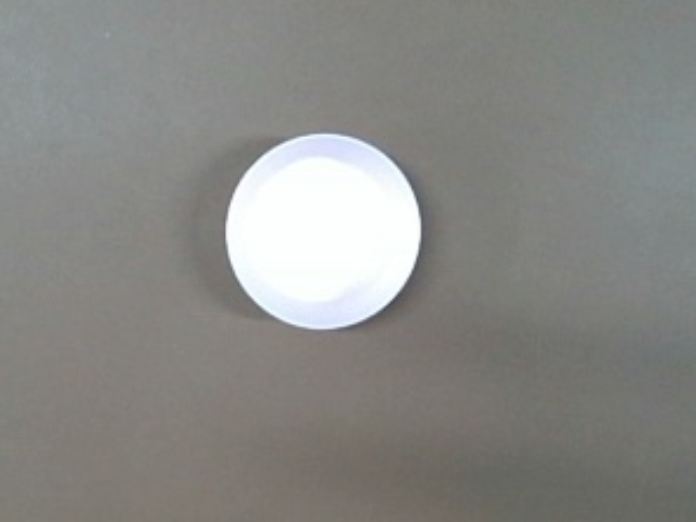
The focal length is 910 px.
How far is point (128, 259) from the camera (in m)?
0.61
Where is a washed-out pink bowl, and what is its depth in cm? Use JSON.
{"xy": [328, 233], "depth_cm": 59.1}
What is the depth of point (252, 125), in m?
0.59
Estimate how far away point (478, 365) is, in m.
0.61
